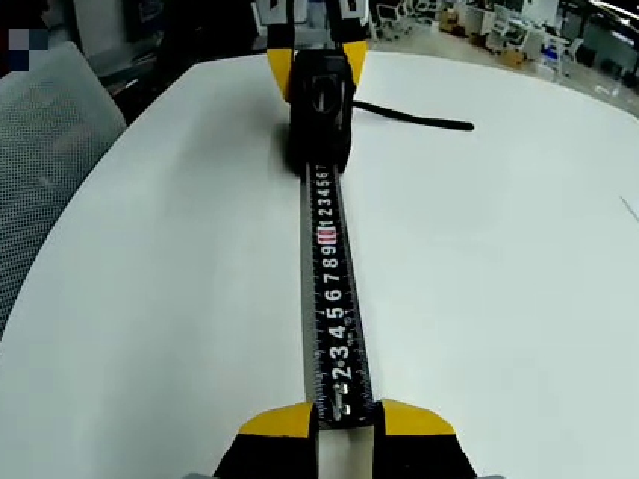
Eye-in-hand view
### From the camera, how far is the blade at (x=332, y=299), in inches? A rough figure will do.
approx. 6 inches

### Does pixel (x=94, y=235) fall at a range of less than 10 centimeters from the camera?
nope

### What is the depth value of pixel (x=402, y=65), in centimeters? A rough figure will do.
approx. 47 centimeters

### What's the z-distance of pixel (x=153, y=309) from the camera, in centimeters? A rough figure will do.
approx. 16 centimeters

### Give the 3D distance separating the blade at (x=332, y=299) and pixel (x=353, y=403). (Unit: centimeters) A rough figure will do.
approx. 5 centimeters

